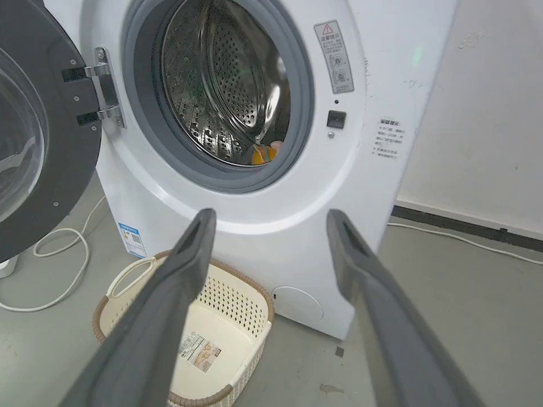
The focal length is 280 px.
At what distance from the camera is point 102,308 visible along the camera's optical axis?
1.621 ft

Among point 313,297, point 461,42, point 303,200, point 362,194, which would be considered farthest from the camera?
point 461,42

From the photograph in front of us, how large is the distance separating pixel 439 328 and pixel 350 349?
219 millimetres

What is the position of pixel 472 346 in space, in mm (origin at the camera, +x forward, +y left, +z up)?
(614, -449, -320)

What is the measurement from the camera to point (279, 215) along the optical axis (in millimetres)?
488

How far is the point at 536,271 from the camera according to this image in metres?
0.792

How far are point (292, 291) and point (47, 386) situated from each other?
1.708ft

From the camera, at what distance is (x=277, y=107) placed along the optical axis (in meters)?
0.797

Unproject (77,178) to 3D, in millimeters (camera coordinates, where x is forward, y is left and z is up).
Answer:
(493, 356, 46)

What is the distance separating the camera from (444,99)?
2.449 ft

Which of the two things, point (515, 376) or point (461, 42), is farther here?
point (461, 42)

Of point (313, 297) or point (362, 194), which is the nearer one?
point (362, 194)

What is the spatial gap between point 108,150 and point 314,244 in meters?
0.462

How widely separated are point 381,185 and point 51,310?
0.794 metres

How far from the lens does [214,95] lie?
33.14 inches

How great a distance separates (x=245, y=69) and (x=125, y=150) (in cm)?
40.7

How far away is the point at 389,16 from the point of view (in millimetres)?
274

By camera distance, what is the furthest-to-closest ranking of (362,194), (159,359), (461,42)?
1. (461,42)
2. (362,194)
3. (159,359)

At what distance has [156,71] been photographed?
1.647 feet

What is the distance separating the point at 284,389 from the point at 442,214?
28.41 inches

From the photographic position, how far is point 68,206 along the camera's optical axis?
49.5cm

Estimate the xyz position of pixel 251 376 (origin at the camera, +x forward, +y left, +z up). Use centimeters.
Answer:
(55.4, 4.0, -35.0)

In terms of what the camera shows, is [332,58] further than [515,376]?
No
